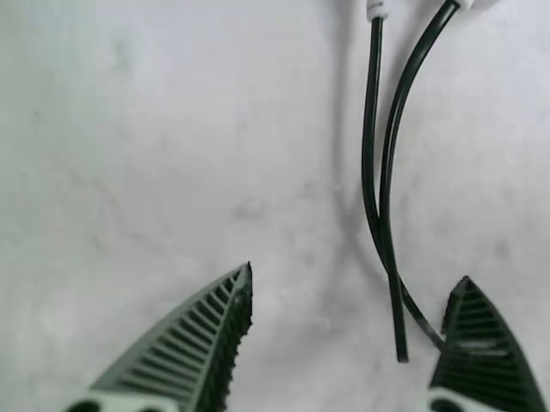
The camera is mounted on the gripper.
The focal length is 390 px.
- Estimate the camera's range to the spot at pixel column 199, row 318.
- I'd estimate 0.098m.
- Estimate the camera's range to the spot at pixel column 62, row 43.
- I'd estimate 0.150m.
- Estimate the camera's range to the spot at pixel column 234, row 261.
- I'd estimate 0.152m.
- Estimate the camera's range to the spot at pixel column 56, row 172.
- I'd estimate 0.152m.
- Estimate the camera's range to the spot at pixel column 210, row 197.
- I'd estimate 0.152m.
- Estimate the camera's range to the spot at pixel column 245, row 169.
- I'd estimate 0.151m.
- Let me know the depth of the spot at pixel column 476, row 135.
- Estimated at 0.149m.
